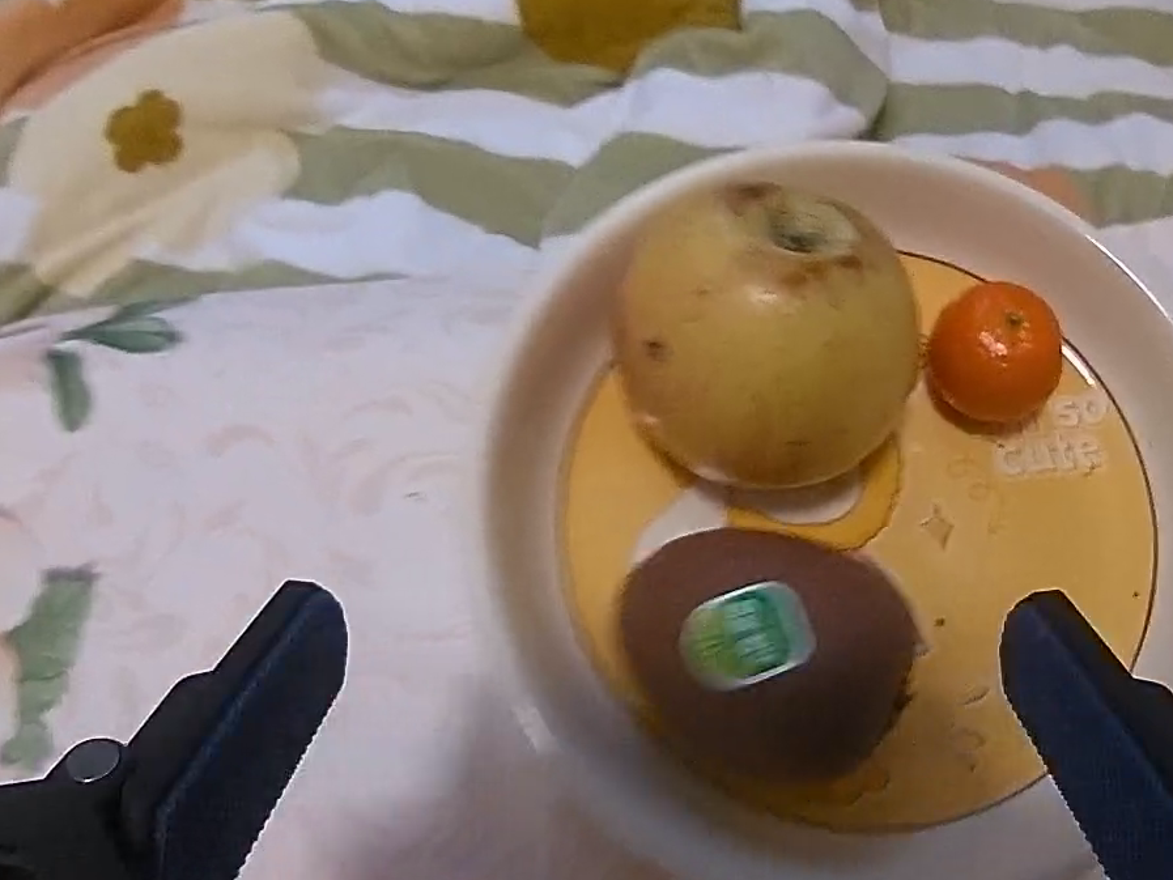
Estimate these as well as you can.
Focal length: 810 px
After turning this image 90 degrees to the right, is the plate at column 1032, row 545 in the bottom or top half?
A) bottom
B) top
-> A)
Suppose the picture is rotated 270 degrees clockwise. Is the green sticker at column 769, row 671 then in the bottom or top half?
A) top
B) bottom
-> A)
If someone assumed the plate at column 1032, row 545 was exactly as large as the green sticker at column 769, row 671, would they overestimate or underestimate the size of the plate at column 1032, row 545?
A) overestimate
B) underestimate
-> B)
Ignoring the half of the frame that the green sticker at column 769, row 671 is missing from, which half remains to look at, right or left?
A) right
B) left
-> A)
